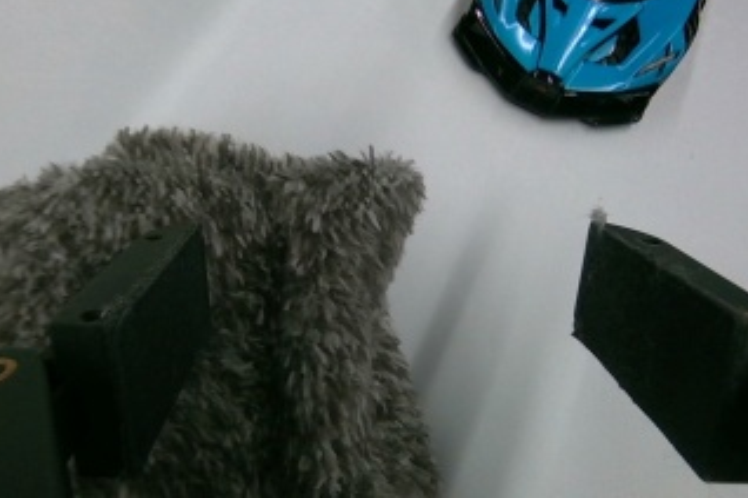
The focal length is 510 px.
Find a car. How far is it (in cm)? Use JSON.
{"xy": [575, 31], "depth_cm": 15.5}
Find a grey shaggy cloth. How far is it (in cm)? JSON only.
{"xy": [295, 424], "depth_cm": 9.5}
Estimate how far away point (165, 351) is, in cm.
7.4
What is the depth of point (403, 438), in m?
0.11
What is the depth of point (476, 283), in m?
0.15
